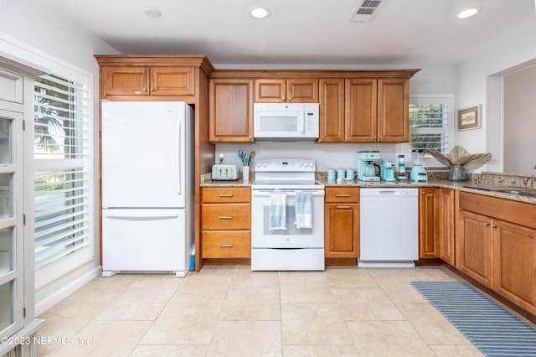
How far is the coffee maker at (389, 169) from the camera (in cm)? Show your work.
Edge pixels: (388, 160), (388, 181)
Physical size: about 24.9 cm
Apparent size = 181 - 160 = 21 px
Focal length: about 280 px
Depth = focal length * physical size / apparent size = 280 * 24.9 / 21 = 332.0 cm
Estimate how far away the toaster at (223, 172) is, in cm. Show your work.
Edge pixels: (211, 172), (238, 172)
Physical size: about 32.3 cm
Apparent size = 238 - 211 = 27 px
Depth = focal length * physical size / apparent size = 280 * 32.3 / 27 = 335.0 cm
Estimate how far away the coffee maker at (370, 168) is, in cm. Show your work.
Edge pixels: (369, 151), (369, 181)
Physical size: about 36.9 cm
Apparent size = 181 - 151 = 30 px
Depth = focal length * physical size / apparent size = 280 * 36.9 / 30 = 344.4 cm
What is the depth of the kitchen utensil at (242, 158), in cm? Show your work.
Edge pixels: (239, 149), (246, 165)
Physical size: about 21.8 cm
Apparent size = sqrt((246 - 239)^2 + (165 - 149)^2) = 17 px
Depth = focal length * physical size / apparent size = 280 * 21.8 / 17 = 359.1 cm
